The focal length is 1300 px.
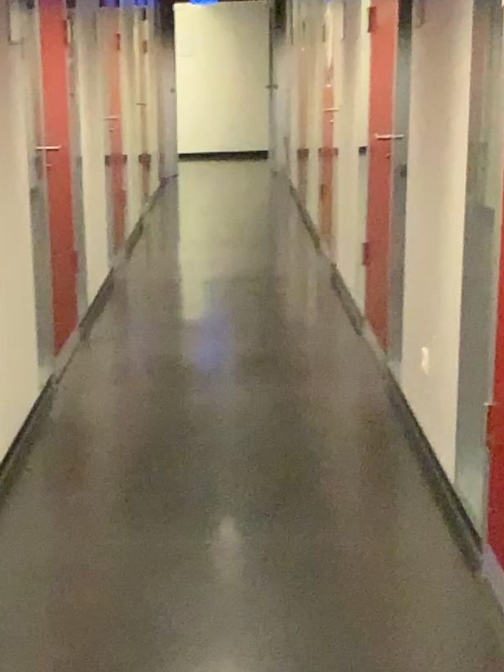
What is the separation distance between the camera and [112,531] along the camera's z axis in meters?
4.00

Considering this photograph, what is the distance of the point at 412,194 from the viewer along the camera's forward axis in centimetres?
490

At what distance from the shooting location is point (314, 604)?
3458 mm

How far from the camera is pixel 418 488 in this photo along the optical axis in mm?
4351

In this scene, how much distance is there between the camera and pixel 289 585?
11.7ft

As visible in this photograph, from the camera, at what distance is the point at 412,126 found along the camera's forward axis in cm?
490

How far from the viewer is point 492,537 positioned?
351 cm
